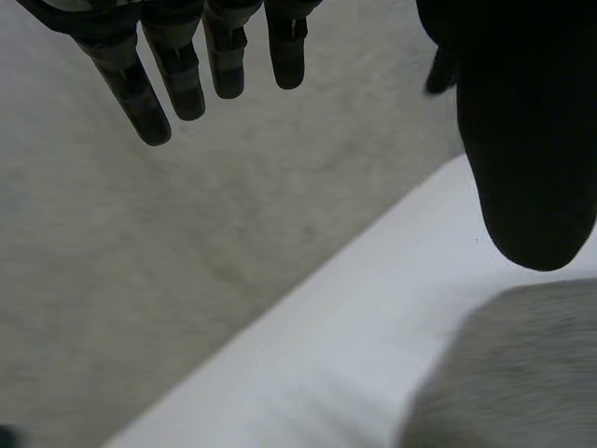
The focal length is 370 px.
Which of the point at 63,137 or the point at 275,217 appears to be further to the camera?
the point at 275,217

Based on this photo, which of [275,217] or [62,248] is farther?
[275,217]

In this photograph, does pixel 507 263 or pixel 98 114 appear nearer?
pixel 507 263

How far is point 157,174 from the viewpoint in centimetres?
60.8

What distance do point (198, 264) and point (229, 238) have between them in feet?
0.23

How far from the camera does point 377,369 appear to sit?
1.102 ft

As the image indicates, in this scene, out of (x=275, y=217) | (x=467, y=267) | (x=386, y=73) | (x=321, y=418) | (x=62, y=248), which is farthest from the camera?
(x=386, y=73)

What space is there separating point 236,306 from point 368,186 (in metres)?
0.38

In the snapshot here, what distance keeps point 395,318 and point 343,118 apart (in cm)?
51.1

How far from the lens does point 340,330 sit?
43.4 cm

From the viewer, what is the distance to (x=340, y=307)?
0.49 metres

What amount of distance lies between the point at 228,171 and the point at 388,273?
341mm

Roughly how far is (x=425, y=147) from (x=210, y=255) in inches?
22.66

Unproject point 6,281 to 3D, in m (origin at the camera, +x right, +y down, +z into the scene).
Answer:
(-0.412, 0.076, 0.511)

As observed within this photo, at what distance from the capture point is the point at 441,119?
0.91 m

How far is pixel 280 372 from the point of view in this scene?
16.76 inches

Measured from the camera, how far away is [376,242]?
25.39 inches

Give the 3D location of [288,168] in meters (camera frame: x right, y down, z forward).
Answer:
(-0.021, -0.115, 0.717)

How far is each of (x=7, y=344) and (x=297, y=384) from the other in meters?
0.42

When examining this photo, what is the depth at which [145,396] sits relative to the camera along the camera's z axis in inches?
22.80

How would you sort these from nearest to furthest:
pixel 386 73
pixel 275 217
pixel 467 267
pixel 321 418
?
1. pixel 321 418
2. pixel 467 267
3. pixel 275 217
4. pixel 386 73

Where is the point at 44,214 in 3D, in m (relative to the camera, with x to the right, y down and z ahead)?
(-0.376, -0.019, 0.535)

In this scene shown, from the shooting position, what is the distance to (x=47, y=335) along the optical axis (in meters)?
0.53
